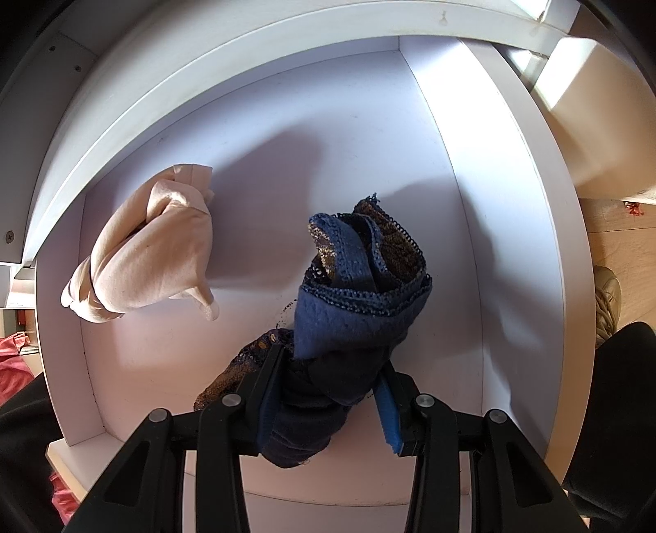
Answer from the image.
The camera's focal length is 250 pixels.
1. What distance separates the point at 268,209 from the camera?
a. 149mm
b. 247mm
a
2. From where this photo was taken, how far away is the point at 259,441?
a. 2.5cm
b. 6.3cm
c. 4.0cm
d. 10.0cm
b
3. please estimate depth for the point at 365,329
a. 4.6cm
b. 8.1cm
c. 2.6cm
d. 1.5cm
b
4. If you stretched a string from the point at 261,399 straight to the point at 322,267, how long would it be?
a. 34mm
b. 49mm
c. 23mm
b
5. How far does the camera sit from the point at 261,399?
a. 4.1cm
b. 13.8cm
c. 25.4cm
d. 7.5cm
d
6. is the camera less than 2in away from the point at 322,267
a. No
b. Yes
a
